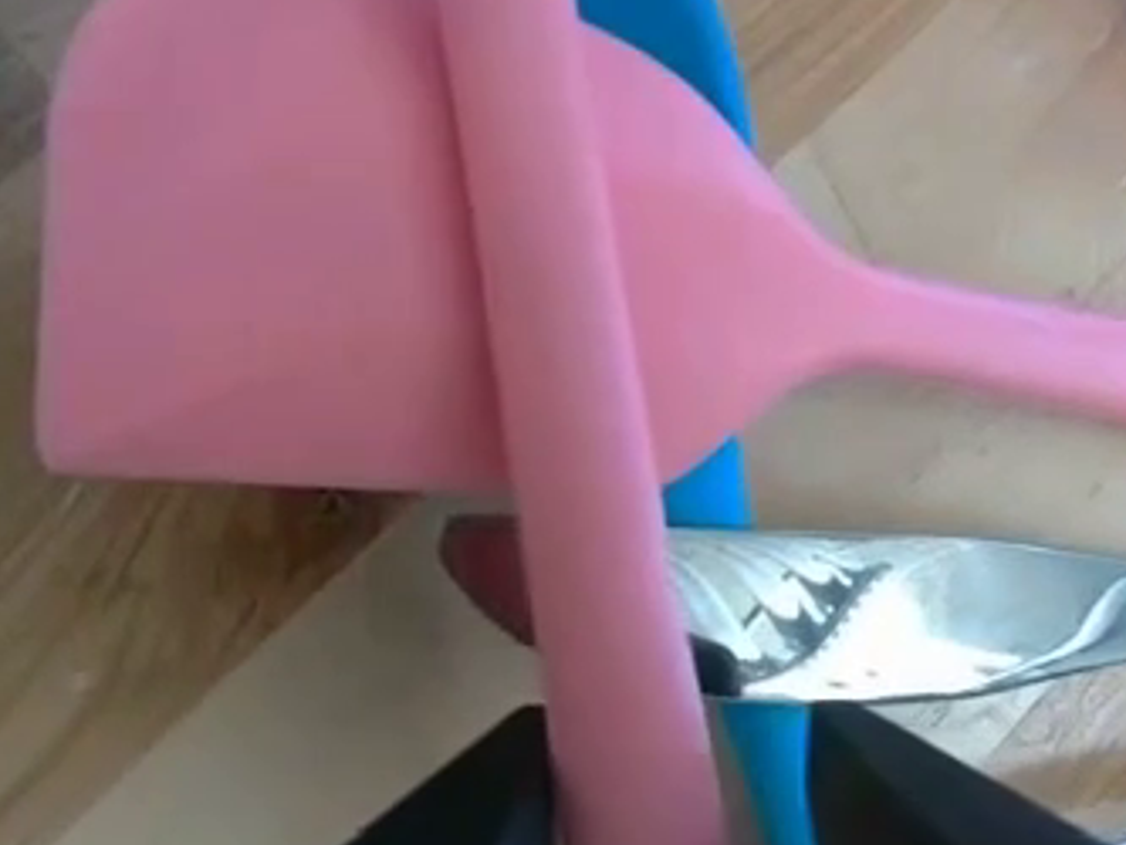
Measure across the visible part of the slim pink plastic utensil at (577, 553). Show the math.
Actual size ~ 1.0 cm
Endpoints: (525, 561), (663, 541)
Size in pixels = sqrt((663 - 525)**2 + (561 - 541)**2) = 139 px
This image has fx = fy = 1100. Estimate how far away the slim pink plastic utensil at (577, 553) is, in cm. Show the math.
Distance = focal length * actual size / size in pixels = 1100 * 1.0 / 139 = 7.9 cm
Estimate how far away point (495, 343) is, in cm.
7.8
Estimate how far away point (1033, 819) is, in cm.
7.7
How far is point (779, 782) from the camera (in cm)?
12.2
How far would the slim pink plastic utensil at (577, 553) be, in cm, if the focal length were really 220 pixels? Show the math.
Distance = focal length * actual size / size in pixels = 220 * 1.0 / 139 = 1.6 cm
